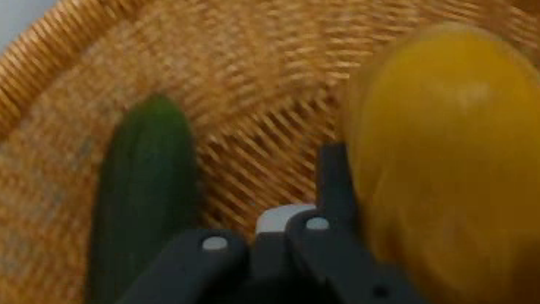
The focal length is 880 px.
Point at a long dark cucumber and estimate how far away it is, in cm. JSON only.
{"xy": [144, 193], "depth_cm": 31.5}
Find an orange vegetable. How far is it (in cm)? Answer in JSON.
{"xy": [457, 134], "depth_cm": 15.4}
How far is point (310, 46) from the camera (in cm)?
34.4
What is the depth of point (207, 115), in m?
0.352
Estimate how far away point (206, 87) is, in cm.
34.8
